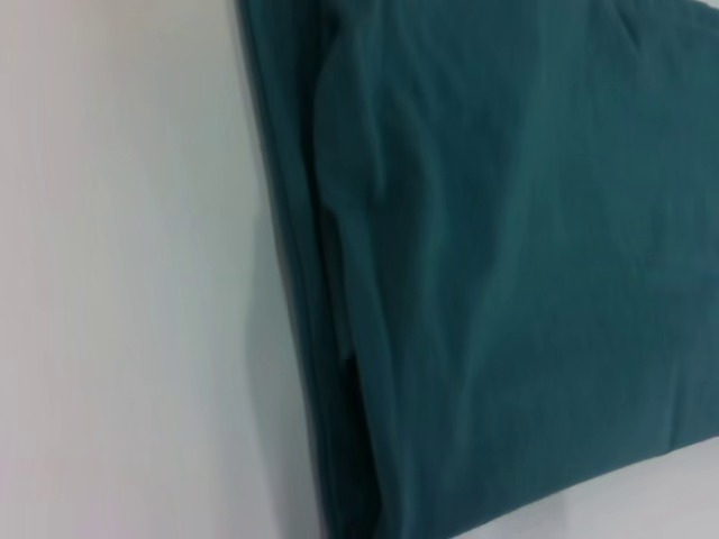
What distance separates the shirt at (506,282) from the camera? [inches] Just the number.

9.4

Checking: how far is point (449,82) from my camera right now? [inches] Just the number.

9.5

Which is nearer to us in this shot, point (272,182) or point (44,398)?

point (44,398)

Which is the closer of the two, point (44,420) or point (676,305)?

point (44,420)

what is distance between the shirt at (506,282) and point (44,398)
[inches] Just the number.

5.9

Tell me the distance between point (272,182) and point (449,82). [inches] Just the number.

3.1

